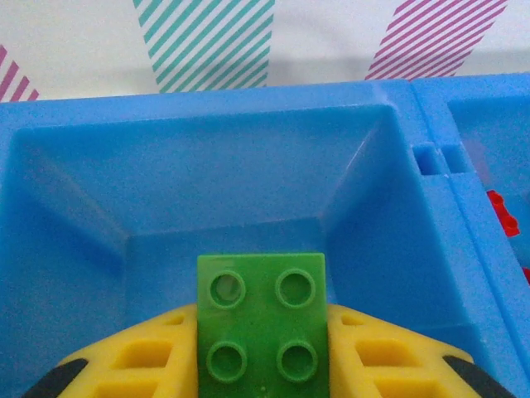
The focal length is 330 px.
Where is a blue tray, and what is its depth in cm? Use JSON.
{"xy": [122, 188], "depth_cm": 15.0}
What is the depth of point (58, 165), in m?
0.124
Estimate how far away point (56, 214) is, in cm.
12.4
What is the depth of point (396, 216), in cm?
12.3
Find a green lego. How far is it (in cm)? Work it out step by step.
Pixel: (262, 306)
Endpoints: (198, 325), (326, 325)
Span in the image = 326 - 198 = 128 px
Physical span ~ 3.0 cm
Distance = focal length * physical span / span in the image = 330 * 3.0 / 128 = 7.7 cm
